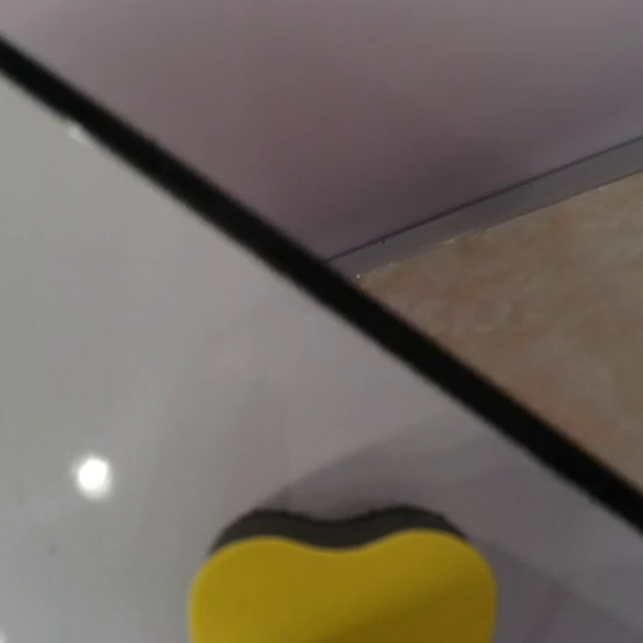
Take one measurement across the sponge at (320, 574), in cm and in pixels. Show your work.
True size ~ 3.5 cm
Opposite edges: (197, 574), (491, 574)
Size in the image = 491 - 197 = 294 px
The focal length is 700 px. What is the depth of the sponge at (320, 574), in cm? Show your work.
Distance from the camera = focal length * true size / size in the image = 700 * 3.5 / 294 = 8.3 cm
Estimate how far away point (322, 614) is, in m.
0.08
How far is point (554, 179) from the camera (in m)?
0.30
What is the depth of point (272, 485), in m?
0.10
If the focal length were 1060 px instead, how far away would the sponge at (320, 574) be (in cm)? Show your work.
Distance from the camera = focal length * true size / size in the image = 1060 * 3.5 / 294 = 12.6 cm
